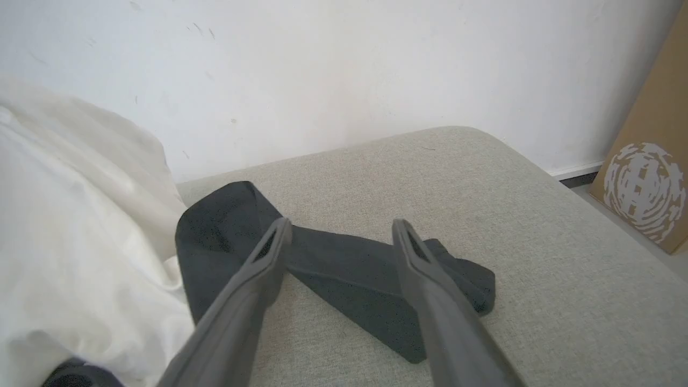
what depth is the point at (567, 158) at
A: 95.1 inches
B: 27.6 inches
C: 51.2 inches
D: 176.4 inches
B
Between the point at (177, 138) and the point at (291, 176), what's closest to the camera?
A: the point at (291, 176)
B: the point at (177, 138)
A
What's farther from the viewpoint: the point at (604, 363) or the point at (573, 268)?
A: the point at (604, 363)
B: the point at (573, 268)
B
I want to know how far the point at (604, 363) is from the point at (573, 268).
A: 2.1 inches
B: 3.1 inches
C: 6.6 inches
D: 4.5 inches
B
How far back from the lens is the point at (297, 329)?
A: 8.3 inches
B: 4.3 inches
A
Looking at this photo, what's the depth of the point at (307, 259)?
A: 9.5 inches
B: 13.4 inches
A
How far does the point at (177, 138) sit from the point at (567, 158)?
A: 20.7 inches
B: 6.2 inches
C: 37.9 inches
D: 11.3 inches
C
